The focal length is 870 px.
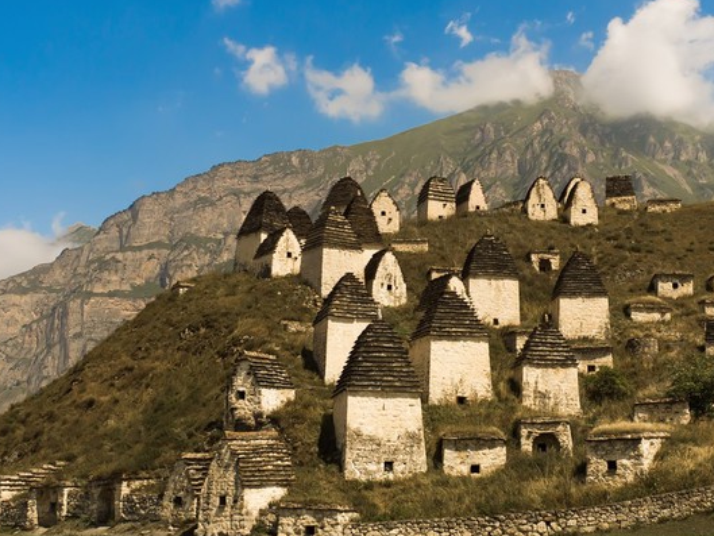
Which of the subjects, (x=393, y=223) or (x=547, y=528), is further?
(x=393, y=223)

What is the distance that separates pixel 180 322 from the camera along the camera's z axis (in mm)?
46578

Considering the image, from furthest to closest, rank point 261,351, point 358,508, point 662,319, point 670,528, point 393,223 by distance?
point 393,223
point 662,319
point 261,351
point 358,508
point 670,528

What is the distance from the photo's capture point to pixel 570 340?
135 ft

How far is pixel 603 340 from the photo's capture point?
41.0m

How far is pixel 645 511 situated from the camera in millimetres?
21473

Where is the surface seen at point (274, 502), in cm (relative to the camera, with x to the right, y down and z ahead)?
(-231, 662, 2445)

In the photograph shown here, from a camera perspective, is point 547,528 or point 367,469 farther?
point 367,469

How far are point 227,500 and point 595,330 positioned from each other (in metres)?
24.6

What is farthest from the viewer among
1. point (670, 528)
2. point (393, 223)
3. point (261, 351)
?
point (393, 223)

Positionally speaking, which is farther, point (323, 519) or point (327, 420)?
point (327, 420)

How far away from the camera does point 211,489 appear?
2502 centimetres

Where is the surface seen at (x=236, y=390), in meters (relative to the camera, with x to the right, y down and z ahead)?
(-4.29, 4.41, 31.33)

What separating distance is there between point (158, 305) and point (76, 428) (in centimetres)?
1391

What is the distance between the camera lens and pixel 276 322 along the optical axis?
4099 centimetres

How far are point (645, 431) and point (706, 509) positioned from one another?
3.55 metres

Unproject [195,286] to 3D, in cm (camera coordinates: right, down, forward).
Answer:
(-952, 114, 5202)

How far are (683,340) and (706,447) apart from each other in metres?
17.0

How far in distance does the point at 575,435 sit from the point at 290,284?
67.3ft

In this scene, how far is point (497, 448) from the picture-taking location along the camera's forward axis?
89.6 ft

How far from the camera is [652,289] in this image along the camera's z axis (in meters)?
50.4

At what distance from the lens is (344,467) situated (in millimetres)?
27076

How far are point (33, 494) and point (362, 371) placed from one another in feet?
46.0
